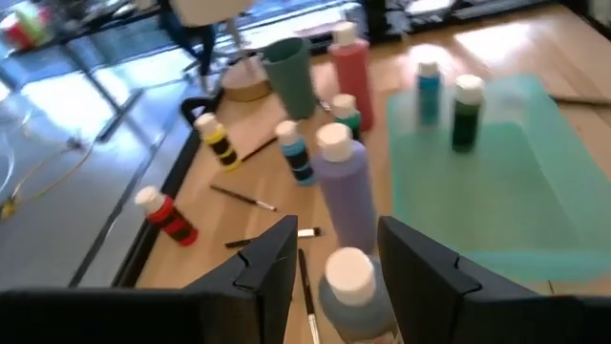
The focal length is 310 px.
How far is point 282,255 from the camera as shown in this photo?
7.6 centimetres

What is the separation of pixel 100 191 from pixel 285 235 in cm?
245.3

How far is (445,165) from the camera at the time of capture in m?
0.410

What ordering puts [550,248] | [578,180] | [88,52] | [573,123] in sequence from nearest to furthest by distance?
[550,248] → [578,180] → [573,123] → [88,52]

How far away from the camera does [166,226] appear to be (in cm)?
40.1

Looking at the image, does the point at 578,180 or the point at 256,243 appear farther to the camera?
the point at 578,180

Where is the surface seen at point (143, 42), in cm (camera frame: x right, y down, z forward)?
(-190.4, -153.4, 354.0)

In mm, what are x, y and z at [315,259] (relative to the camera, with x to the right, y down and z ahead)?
(8, 100, 369)

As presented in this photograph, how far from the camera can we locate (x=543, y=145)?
0.387 meters

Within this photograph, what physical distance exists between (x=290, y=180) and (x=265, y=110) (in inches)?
8.35

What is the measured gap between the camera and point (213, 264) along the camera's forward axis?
1.320ft

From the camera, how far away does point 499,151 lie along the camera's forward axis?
402 mm

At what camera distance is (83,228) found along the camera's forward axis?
187.0 cm

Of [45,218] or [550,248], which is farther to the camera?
[45,218]

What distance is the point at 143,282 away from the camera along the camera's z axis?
0.411m

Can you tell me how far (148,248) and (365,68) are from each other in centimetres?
40.1

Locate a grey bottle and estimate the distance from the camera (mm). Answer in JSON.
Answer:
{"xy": [352, 286], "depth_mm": 168}

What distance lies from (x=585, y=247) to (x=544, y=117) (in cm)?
16.4
